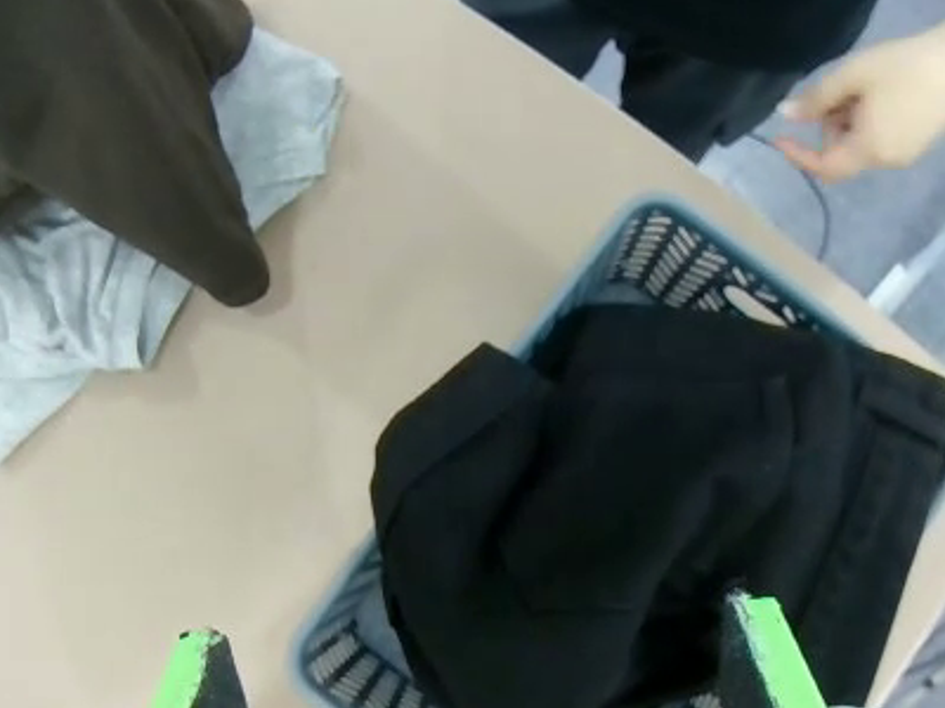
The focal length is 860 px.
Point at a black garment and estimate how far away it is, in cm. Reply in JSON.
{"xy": [575, 501], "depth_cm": 35.7}
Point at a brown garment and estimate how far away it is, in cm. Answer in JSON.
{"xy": [50, 64], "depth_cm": 25.8}
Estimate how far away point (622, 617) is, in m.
0.33
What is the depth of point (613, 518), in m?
0.35
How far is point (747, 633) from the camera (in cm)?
12.2
